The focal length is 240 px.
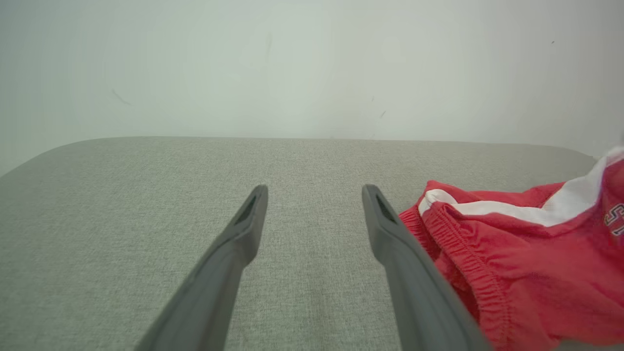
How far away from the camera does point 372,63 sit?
475 millimetres

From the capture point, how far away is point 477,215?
182 mm

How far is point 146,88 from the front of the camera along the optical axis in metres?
0.450

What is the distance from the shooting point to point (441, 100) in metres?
0.528

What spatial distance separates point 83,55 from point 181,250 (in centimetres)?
47.0

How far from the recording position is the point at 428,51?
1.557 ft

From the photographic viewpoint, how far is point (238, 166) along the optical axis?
28.5cm

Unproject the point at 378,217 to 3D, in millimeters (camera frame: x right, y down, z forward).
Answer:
(25, 17, 84)

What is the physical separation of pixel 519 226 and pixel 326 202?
0.518 feet

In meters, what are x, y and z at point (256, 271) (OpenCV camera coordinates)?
(-0.038, 0.074, 0.172)

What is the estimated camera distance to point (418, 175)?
29.1cm

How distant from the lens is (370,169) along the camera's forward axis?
0.296 meters

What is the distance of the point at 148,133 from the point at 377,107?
488 millimetres

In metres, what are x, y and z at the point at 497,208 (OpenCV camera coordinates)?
(0.156, 0.033, 0.192)

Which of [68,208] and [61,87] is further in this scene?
[61,87]

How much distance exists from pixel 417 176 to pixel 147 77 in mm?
497

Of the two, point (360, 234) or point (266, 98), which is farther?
point (266, 98)

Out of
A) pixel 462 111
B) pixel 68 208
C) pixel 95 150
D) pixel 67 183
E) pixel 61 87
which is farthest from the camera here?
pixel 462 111

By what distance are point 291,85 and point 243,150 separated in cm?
21.7

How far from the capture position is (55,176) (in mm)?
262

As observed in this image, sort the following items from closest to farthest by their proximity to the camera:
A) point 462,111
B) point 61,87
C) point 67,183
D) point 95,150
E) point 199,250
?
point 199,250
point 67,183
point 95,150
point 61,87
point 462,111

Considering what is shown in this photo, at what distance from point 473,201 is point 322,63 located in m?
0.370

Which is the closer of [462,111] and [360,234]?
[360,234]
